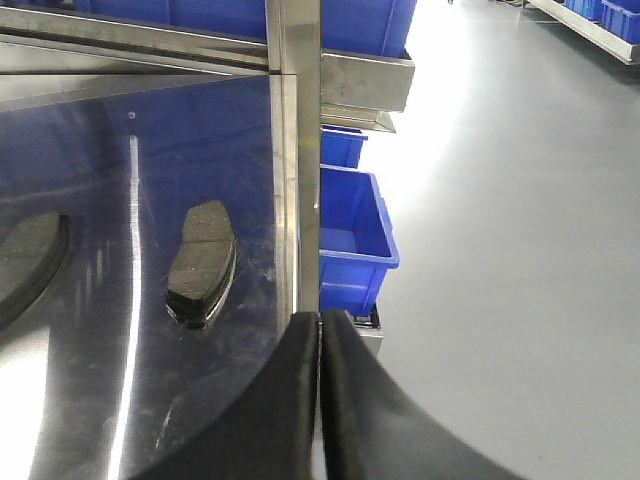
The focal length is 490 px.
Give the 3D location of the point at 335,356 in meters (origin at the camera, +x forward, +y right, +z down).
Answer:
(0.093, 0.003, 0.025)

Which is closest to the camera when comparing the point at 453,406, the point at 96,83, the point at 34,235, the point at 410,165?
the point at 34,235

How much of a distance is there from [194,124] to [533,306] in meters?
1.39

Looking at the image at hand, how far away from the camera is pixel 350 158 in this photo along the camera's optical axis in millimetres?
1503

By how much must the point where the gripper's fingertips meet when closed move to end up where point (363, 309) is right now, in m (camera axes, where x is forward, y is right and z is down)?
(1.005, 0.099, 0.169)

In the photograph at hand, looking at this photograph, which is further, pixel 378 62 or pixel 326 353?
pixel 378 62

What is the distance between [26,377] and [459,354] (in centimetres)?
130.3

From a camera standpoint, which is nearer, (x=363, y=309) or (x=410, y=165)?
(x=363, y=309)

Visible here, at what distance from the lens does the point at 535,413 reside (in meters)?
1.26

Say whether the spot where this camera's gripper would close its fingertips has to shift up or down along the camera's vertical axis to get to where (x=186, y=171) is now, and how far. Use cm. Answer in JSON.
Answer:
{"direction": "up", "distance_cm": 7.4}

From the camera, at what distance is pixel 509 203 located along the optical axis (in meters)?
2.06

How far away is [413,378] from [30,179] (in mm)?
1134

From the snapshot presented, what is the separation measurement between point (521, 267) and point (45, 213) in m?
1.64

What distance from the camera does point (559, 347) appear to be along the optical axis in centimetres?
143.5

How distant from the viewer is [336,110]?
74.4 centimetres

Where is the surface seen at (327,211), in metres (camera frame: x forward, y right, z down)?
(1.391, 0.021, -0.032)

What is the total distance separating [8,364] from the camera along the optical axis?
25.7 centimetres

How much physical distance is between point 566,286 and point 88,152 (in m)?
1.60

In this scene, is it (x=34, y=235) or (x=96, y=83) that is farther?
(x=96, y=83)

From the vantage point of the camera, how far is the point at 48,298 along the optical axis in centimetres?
29.7

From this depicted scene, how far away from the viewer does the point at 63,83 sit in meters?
0.60

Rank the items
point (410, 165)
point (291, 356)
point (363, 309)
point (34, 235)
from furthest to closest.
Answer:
point (410, 165) → point (363, 309) → point (34, 235) → point (291, 356)

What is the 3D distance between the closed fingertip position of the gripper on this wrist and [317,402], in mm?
20

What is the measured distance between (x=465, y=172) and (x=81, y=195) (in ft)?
6.75

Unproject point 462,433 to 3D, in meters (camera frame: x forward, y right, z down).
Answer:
(1.206, 0.347, 0.514)

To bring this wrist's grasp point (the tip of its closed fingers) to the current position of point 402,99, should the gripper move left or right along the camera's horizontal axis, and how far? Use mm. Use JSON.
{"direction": "right", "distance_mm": 119}

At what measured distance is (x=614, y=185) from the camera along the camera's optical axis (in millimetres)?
2192
